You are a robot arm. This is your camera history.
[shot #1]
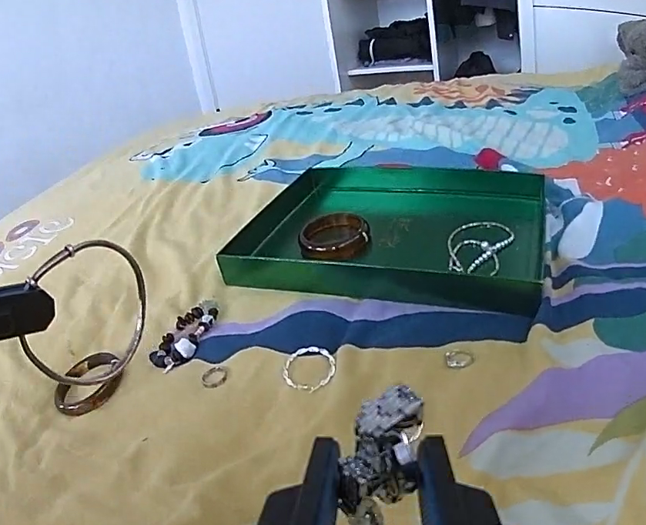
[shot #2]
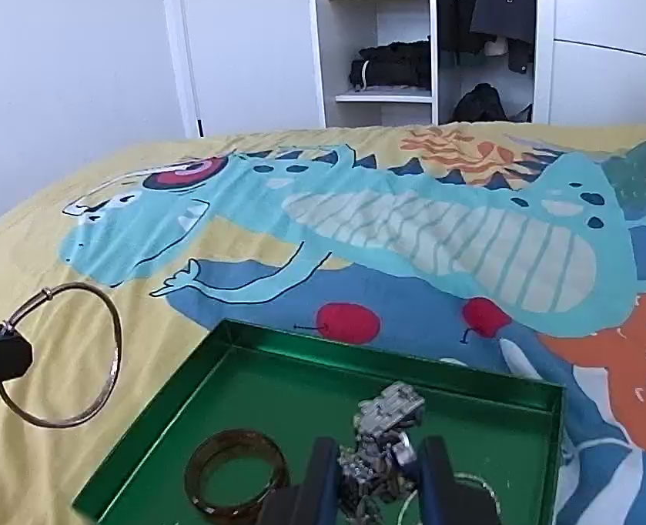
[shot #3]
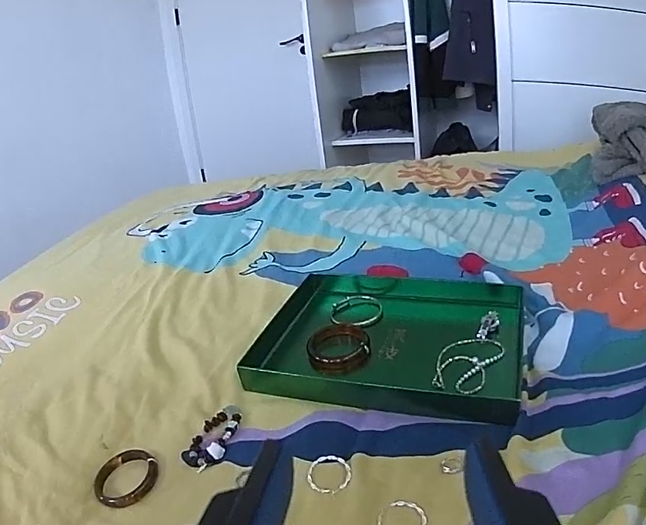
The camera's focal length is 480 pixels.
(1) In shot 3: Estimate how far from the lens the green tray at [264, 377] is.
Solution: Around 19.4 inches.
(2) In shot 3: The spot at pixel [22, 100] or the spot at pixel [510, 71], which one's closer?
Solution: The spot at pixel [510, 71] is closer.
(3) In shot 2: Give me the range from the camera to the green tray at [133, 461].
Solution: 12.7 inches from the camera.
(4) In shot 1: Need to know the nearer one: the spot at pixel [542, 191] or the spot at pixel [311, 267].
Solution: The nearer one is the spot at pixel [311, 267].
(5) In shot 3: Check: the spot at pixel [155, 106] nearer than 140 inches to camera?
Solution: yes
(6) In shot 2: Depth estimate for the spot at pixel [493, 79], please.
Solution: I'd say 61.9 inches.
